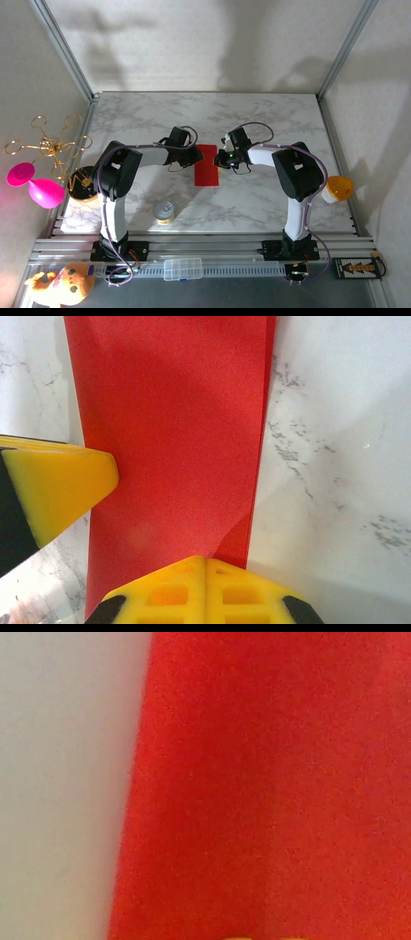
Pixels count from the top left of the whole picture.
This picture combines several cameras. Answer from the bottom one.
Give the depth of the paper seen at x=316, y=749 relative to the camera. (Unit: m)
0.090 meters

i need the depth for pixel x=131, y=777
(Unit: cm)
7.2 centimeters

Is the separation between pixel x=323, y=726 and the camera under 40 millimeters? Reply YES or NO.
NO

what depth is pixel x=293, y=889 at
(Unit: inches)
3.8 inches

